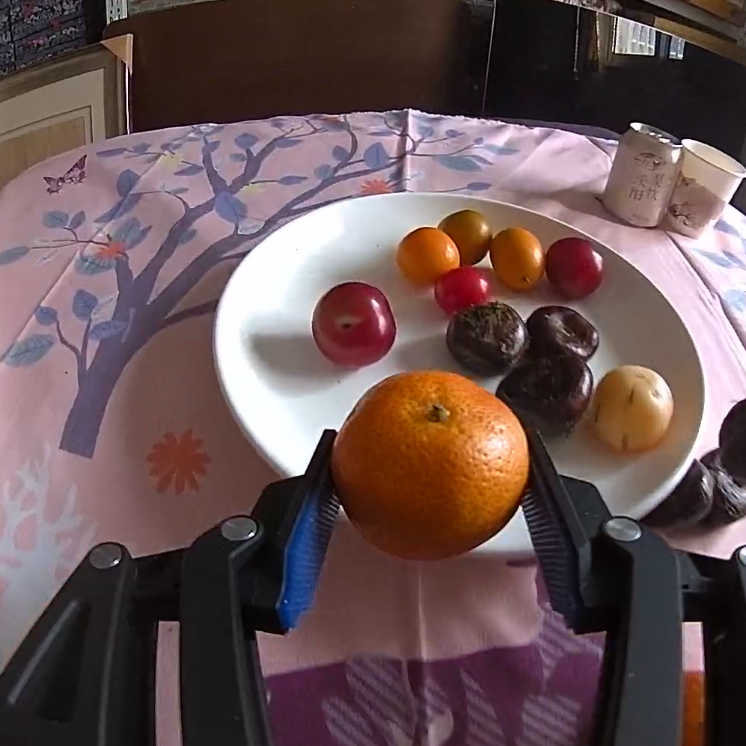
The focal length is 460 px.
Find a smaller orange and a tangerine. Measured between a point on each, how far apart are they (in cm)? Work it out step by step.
Smaller orange: pixel (425, 256), depth ≈ 26.2 cm
Tangerine: pixel (429, 456), depth ≈ 8.9 cm
Gap across the image ≈ 6.7 cm
Depth gap = 26.2 - 8.9 = 17.3 cm
Straight-line distance = √(gap across the image² + depth gap²) = √(6.7² + 17.3²) = 18.6 cm
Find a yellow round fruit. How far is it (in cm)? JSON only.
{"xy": [632, 398], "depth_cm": 18.8}
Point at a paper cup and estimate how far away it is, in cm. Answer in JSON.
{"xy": [707, 182], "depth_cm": 35.9}
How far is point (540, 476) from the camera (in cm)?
9.7
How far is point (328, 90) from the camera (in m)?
0.968
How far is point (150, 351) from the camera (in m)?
0.223
